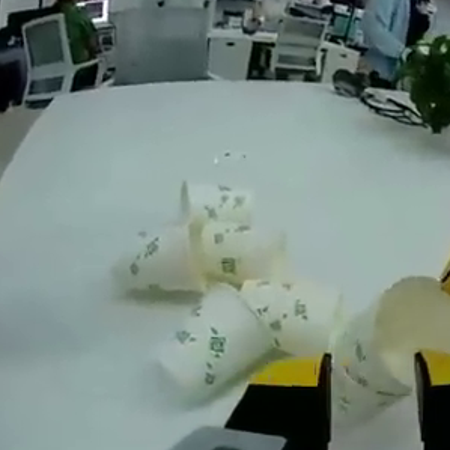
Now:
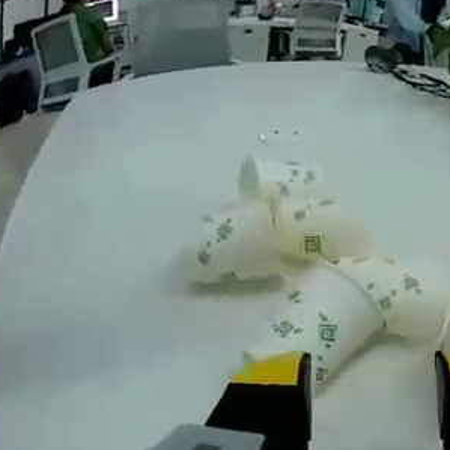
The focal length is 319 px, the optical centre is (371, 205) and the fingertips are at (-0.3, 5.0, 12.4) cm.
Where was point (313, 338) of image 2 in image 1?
[205, 348]
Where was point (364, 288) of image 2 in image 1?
[257, 310]
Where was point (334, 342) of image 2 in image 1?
[224, 353]
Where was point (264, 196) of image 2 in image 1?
[190, 219]
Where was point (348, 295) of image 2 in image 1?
[240, 314]
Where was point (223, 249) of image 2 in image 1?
[150, 263]
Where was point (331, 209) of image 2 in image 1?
[249, 235]
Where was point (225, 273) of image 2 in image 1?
[151, 284]
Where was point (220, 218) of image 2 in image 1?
[151, 236]
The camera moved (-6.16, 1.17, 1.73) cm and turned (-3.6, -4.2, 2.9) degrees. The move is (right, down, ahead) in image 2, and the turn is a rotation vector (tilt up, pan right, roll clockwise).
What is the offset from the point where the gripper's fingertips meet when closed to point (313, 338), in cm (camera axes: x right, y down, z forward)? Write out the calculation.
Same point in image 1: (205, 348)
Lens distortion: too large to triangulate
Estimated depth ≈ 18.1 cm
Right of the camera ≈ -3.5 cm
Down from the camera ≈ 8.1 cm
From the fingertips = (right, down, depth) - fingertips = (-3.5, 8.1, 18.1) - (-0.3, 5.0, 12.4) = (-3.2, 3.1, 5.7) cm
Between the fingers? no
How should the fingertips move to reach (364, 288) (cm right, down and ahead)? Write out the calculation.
Same point in image 1: (257, 310)
Lens distortion: too large to triangulate
Estimated depth ≈ 20.9 cm
Right of the camera = (x - centre x) × depth / focal length = (364 - 371) × 20.9 / 319 = -0.5 cm
Down from the camera = (y - centre y) × depth / focal length = (288 - 205) × 20.9 / 319 = 5.4 cm
From the fingertips = (right, down, depth) - fingertips = (-0.5, 5.4, 20.9) - (-0.3, 5.0, 12.4) = (-0.2, 0.4, 8.5) cm
Between the fingers? no
